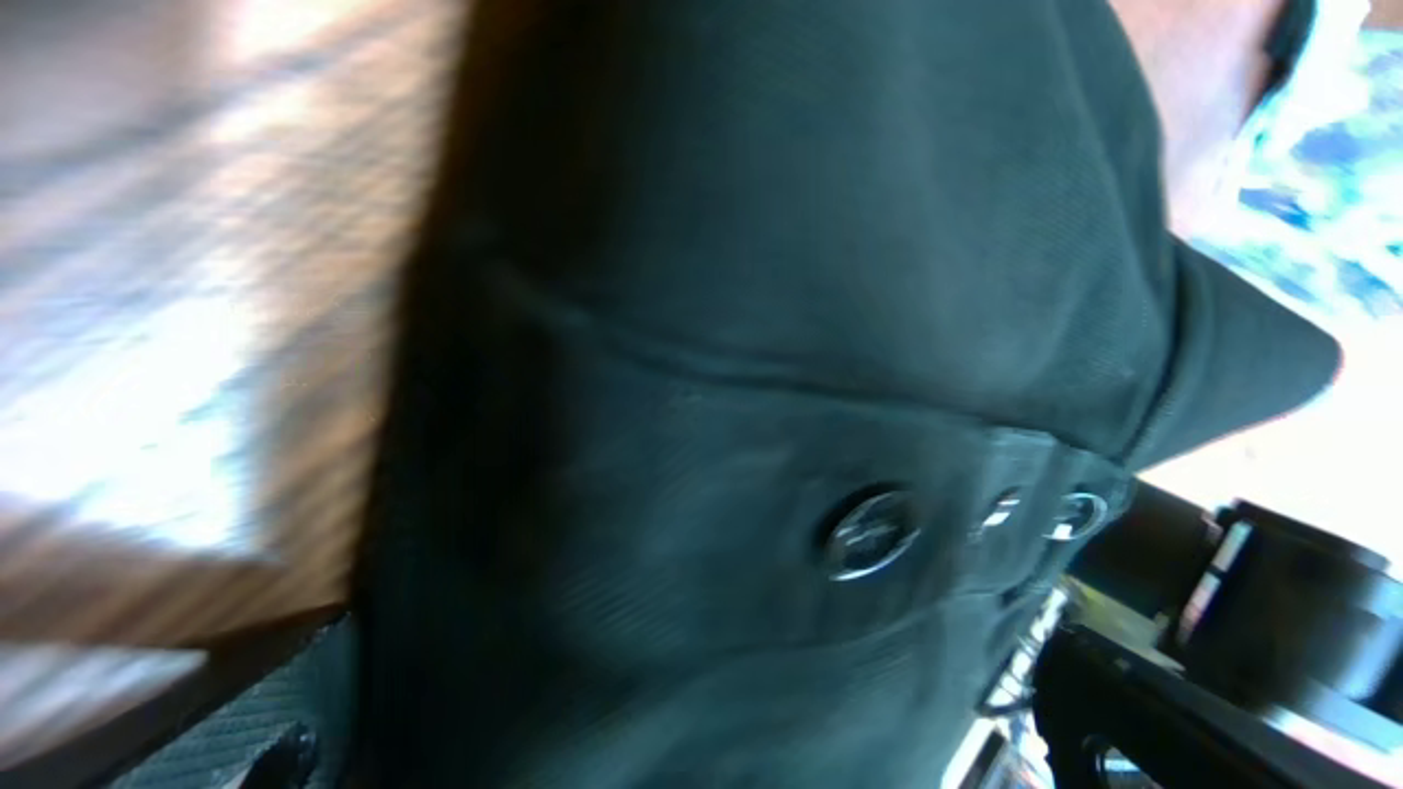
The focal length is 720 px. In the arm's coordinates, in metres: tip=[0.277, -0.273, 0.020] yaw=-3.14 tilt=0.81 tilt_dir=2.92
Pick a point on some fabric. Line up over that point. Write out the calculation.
Fabric: at (805, 281)
Where the gripper would land: (681, 635)
Gap right in the image ~ 0.025 m
Gap up in the image ~ 0.043 m
Image right, in the arm's axes = (cos(yaw), sin(yaw)) = (cos(-3.14), sin(-3.14)) = (-1.000, -0.002)
Image up, in the arm's axes = (-sin(yaw), cos(yaw)) = (0.002, -1.000)
Move = gap right * image right + gap up * image up = 0.025 * (-1.000, -0.002) + 0.043 * (0.002, -1.000) = (-0.025, -0.043) m
New position = tip + move = (0.277, -0.273) + (-0.025, -0.043) = (0.252, -0.316) m
Distance to move = sqrt((-0.025)**2 + (-0.043)**2) = 0.050 m
Lined up before moving (within 0.02 m)? 0.050 >= 0.02, so no
